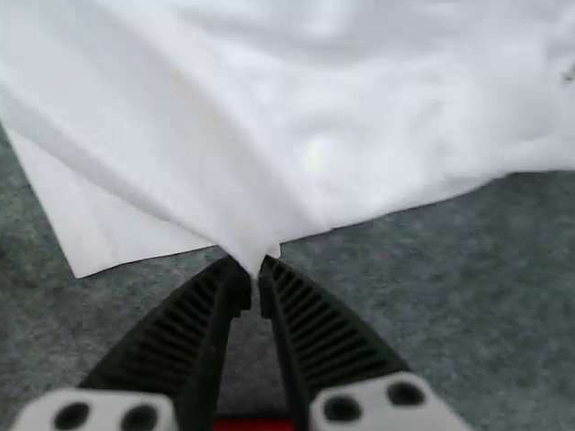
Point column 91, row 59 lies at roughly 13.3 cm from the camera.
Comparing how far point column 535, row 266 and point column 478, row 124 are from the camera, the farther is point column 535, row 266.
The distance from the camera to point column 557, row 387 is 20.5 cm.
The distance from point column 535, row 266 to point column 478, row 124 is 6.8 cm.
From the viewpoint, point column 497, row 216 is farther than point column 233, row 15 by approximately 3.5 cm.
